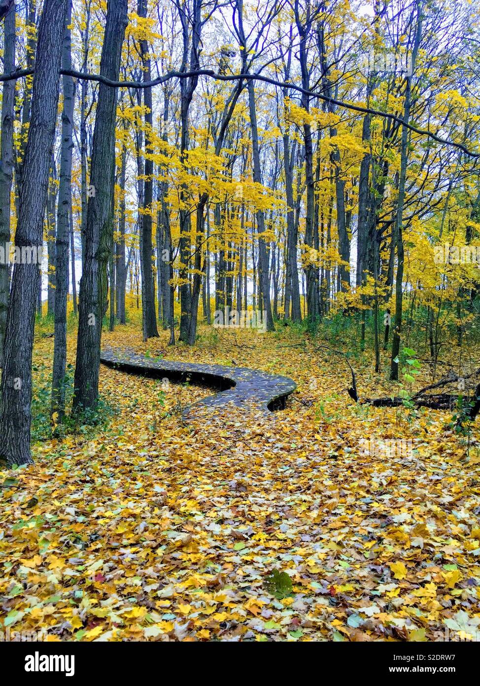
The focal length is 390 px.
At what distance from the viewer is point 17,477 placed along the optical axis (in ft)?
14.4

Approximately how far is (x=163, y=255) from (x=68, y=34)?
859cm

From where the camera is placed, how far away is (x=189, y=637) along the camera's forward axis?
2.27 metres

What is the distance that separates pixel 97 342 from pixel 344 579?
19.6 ft

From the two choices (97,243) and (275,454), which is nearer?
(275,454)

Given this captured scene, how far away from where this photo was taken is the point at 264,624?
2355 mm

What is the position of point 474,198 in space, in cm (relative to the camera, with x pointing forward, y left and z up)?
(1539, -927, 571)

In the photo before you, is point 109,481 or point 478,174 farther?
point 478,174

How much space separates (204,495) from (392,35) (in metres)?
12.5

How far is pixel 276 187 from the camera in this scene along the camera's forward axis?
31.6 metres

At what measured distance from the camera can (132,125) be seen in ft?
52.0

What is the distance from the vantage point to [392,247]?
11.8m

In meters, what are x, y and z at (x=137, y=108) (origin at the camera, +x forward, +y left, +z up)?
(12.56, 3.31, 7.53)

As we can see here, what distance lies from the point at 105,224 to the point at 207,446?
4355 mm

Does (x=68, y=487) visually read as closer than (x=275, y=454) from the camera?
Yes

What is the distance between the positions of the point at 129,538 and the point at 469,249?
11.1m

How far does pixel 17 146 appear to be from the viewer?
13.9 metres

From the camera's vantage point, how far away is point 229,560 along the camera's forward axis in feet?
10.1

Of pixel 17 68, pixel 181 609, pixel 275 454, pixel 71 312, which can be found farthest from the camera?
pixel 71 312

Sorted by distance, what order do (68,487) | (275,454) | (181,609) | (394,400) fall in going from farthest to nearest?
(394,400) → (275,454) → (68,487) → (181,609)

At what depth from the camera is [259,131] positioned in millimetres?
17906

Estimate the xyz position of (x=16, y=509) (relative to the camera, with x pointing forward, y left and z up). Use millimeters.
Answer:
(3809, 2188, -1625)

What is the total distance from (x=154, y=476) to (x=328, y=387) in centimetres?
618
